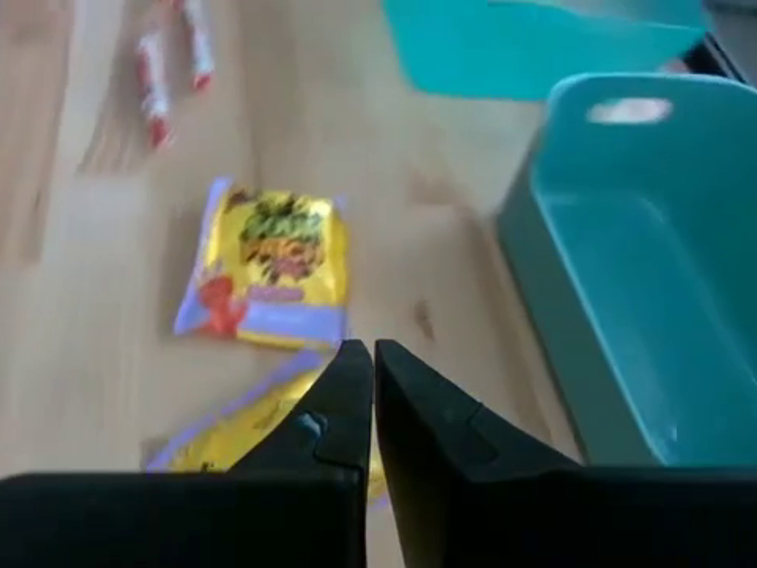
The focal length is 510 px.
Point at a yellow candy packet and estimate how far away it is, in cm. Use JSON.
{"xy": [267, 284], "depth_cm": 22.4}
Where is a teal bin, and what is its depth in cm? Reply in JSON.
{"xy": [671, 226], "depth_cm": 30.2}
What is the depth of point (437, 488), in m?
0.067
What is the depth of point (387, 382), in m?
0.087
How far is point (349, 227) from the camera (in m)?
0.264
